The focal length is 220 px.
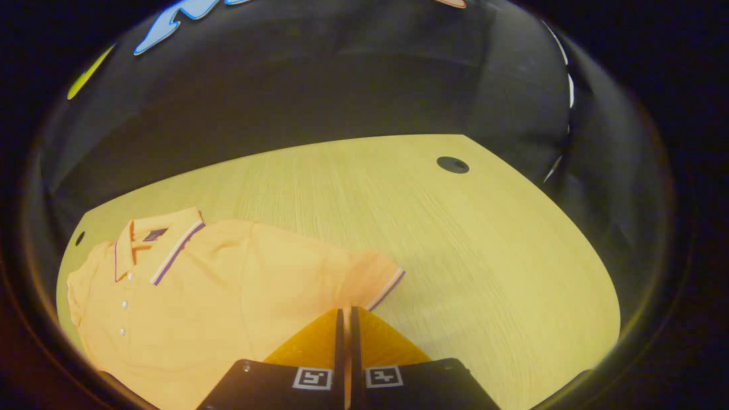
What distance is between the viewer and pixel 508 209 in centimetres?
23.7

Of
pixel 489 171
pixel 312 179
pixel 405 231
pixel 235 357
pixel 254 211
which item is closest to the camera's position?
pixel 235 357

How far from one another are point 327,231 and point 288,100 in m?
0.259

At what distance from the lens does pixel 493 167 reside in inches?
12.83

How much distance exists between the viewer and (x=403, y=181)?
27.7 cm

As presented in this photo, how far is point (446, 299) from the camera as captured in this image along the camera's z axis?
0.147 metres

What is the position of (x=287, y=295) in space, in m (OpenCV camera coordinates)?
(-0.060, 0.081, 0.148)

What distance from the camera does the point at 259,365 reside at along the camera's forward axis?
0.054 metres

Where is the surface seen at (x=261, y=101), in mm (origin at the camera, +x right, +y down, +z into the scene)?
(-162, -197, 280)

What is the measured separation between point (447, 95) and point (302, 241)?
40.6 centimetres

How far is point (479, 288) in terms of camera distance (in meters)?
0.153

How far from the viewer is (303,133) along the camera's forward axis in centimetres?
35.4

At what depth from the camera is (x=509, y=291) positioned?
0.148 m

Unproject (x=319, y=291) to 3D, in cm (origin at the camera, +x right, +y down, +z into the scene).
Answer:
(-3.5, 7.7, 15.3)

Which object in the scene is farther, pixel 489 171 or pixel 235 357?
pixel 489 171

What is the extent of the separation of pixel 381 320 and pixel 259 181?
260mm

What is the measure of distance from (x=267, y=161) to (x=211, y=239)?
190mm

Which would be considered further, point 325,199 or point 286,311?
point 325,199

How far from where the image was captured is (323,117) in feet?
1.118

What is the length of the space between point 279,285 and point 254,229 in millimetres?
81

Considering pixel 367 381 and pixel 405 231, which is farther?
pixel 405 231

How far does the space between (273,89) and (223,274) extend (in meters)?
0.309

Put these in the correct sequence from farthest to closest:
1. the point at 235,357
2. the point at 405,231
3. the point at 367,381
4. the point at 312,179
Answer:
the point at 312,179 → the point at 405,231 → the point at 235,357 → the point at 367,381
